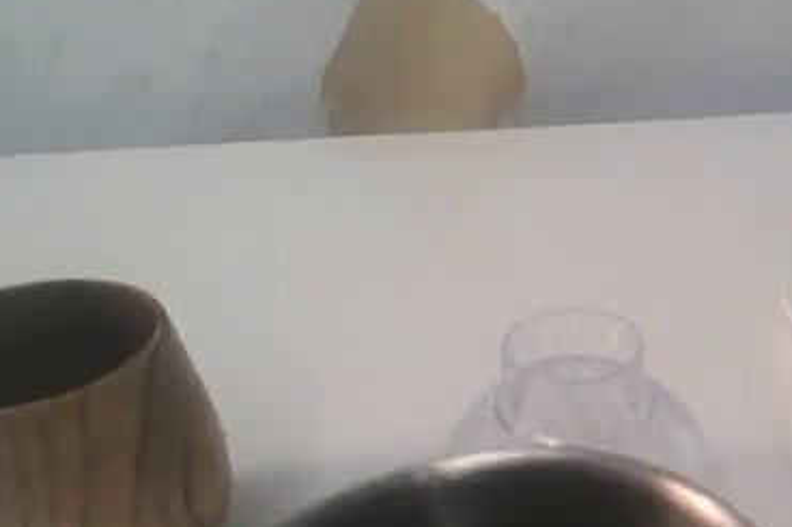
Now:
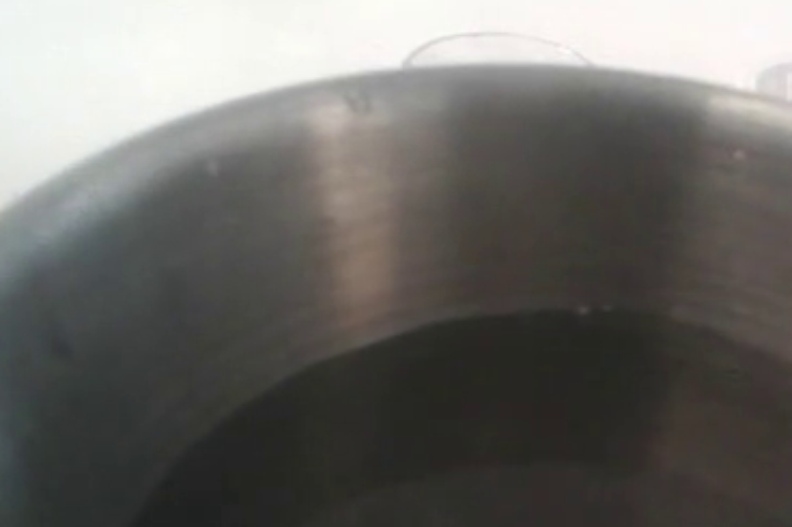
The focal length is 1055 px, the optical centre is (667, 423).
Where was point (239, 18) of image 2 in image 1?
[392, 245]
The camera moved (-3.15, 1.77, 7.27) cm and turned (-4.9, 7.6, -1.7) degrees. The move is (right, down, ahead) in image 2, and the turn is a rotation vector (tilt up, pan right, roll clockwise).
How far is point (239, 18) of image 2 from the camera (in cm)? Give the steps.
Match in image 1: (392, 245)
Lens distortion: small
Corrected for the turn = (392, 245) rotated by (4.9, -7.6, 1.7) degrees = (236, 129)
Shift in y = 129 − 18 = 111 px
Pixels from centre = 129 − 423 = -294 px
Depth = (focal length × move down − pixels from centre × move ahead) / shift = (1055 × 1.77 − (-294) × 7.27) / 111 = (1867.35 − (-2137.38)) / 111 = 4004.73 / 111 = 36.1 cm
